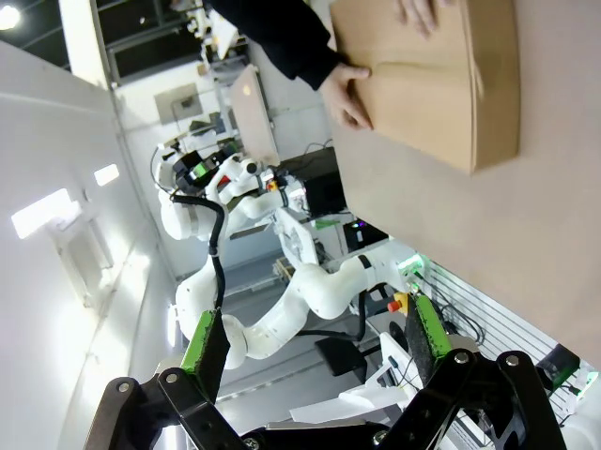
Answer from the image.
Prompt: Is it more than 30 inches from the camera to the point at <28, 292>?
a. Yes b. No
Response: a

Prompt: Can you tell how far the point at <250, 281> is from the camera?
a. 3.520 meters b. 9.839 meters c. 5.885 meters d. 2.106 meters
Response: c

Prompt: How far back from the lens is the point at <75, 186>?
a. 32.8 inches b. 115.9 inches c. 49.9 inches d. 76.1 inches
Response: b

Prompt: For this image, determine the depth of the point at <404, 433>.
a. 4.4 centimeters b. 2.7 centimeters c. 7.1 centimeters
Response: c

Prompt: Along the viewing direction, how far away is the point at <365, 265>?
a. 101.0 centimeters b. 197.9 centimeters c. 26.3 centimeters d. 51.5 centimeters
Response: a

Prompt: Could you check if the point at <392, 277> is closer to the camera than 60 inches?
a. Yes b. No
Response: a

